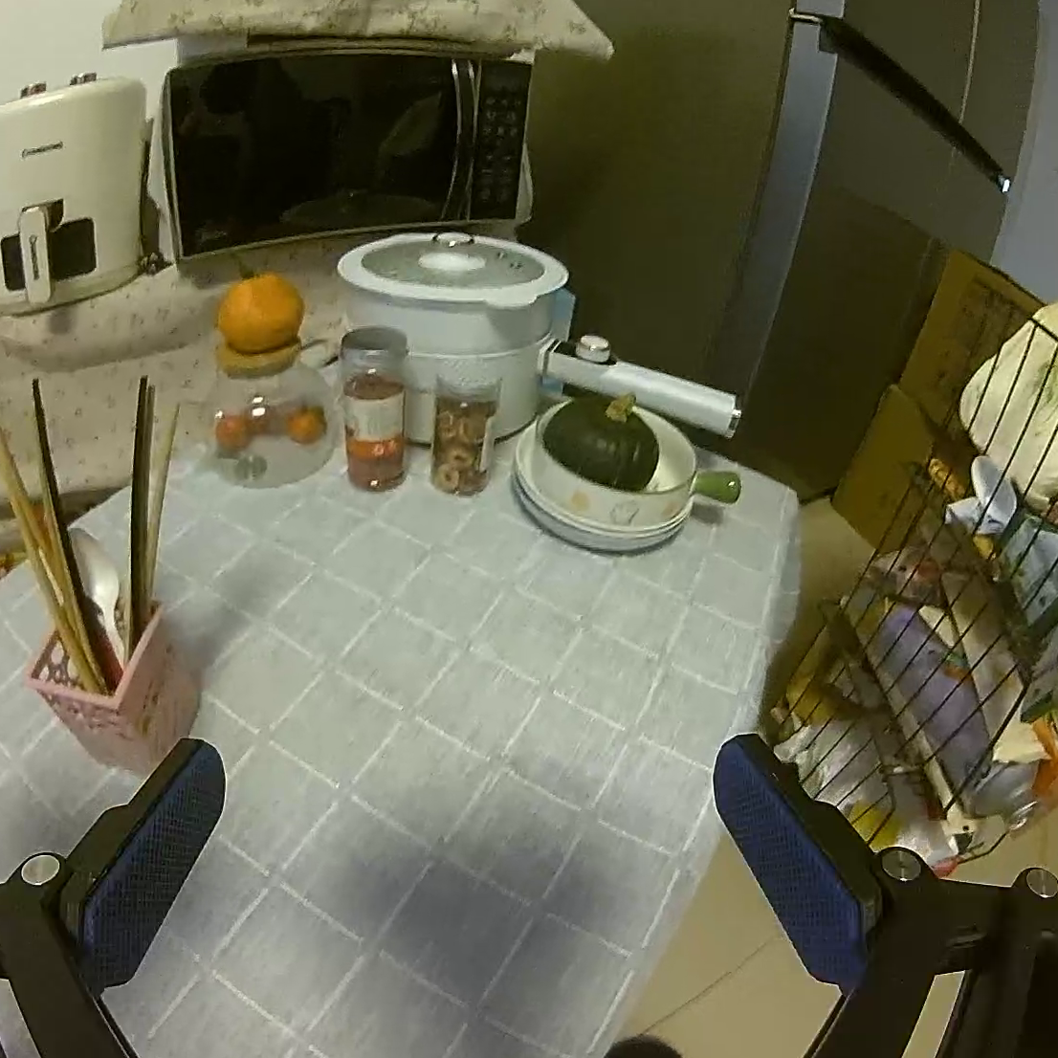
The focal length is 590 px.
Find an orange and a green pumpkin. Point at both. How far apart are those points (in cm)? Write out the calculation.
Orange: pixel (263, 308), depth ≈ 45.3 cm
Green pumpkin: pixel (592, 437), depth ≈ 46.9 cm
Gap in the image plane ≈ 30.4 cm
Depth gap = 46.9 - 45.3 = 1.6 cm
Distance = √(gap in the image plane² + depth gap²) = √(30.4² + 1.6²) = 30.4 cm
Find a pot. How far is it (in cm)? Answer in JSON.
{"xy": [677, 481], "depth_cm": 49.2}
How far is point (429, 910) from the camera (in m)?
0.30
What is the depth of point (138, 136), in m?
0.49
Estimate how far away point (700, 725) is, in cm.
40.0
